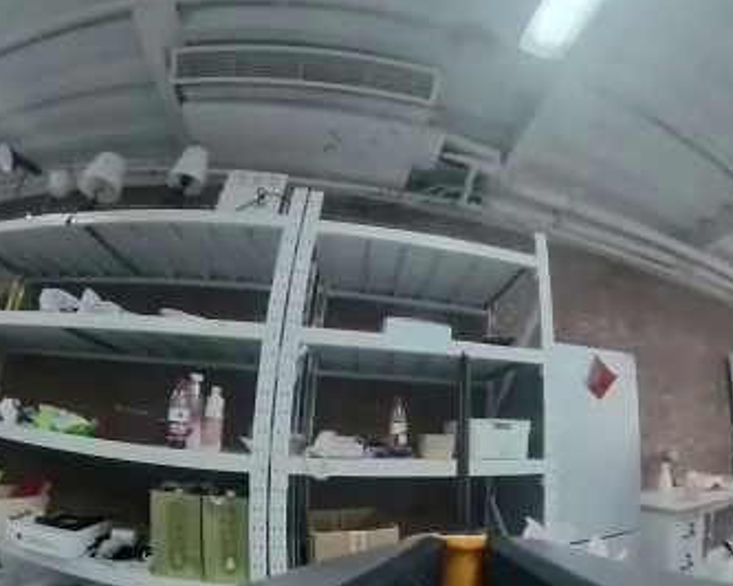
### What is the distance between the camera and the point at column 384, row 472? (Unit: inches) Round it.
38 inches

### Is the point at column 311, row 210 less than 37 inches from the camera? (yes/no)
no

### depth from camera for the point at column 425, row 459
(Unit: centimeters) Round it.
101 centimeters

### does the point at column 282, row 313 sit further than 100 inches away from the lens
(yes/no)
no

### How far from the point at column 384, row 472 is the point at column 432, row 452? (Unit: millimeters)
183 millimeters

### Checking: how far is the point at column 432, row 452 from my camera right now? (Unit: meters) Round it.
1.01 meters

